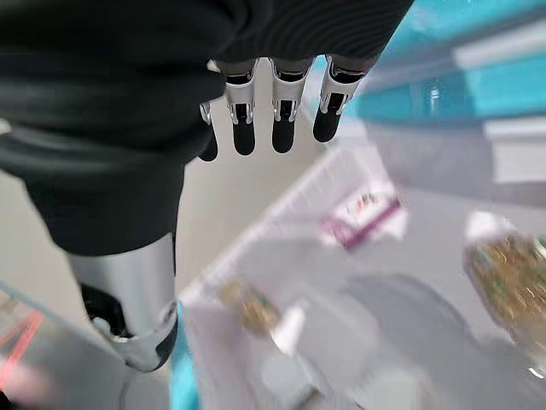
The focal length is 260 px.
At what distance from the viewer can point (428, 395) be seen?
0.230m

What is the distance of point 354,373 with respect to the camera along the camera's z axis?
0.279 meters

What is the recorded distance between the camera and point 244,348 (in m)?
0.358

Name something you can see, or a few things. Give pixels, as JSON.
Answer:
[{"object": "greenish-gold foil pack", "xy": [505, 277]}]

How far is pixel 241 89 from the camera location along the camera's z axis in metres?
0.131

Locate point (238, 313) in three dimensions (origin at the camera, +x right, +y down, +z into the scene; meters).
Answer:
(-0.048, 0.160, 0.397)

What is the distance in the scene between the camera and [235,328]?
0.383 meters

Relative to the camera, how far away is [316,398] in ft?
0.889

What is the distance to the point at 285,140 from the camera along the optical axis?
0.164 meters

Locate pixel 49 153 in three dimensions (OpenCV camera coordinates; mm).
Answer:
(-41, -10, 48)

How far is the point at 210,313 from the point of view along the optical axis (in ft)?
1.266

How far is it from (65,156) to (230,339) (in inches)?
14.63
